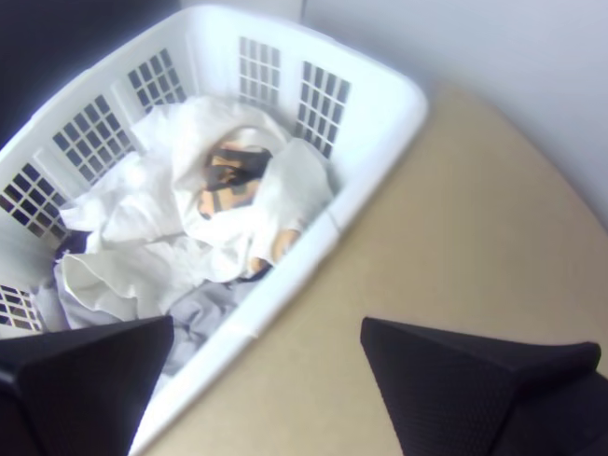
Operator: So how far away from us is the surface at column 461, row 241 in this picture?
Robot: 29.2 centimeters
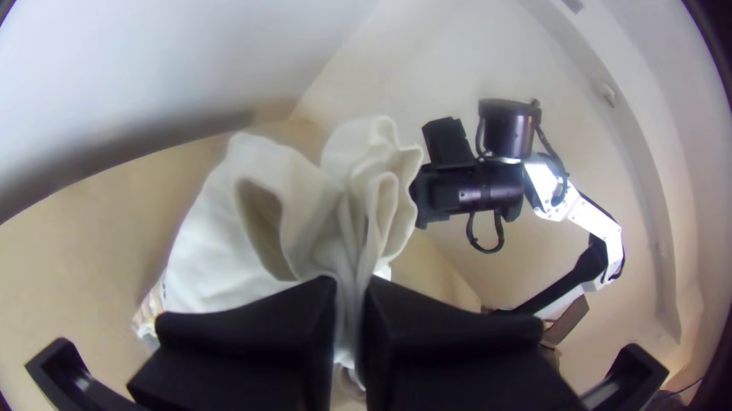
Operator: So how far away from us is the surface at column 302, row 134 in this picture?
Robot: 61.3 centimeters
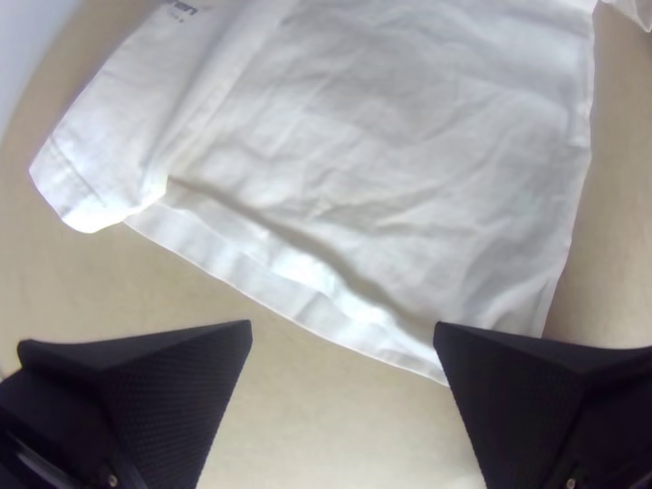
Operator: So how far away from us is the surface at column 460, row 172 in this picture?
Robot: 15.9 centimeters
